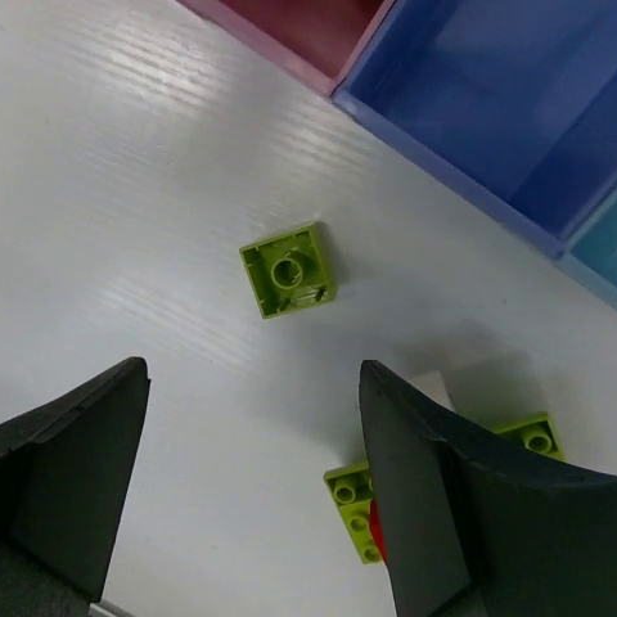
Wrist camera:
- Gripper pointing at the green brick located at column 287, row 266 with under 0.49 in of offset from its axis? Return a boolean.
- False
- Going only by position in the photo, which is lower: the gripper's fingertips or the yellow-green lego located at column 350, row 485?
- The yellow-green lego located at column 350, row 485.
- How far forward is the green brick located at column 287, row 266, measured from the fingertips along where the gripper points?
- 6.8 cm.
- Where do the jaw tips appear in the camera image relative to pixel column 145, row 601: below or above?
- Above.
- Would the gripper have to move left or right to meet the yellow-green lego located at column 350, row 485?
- Right.
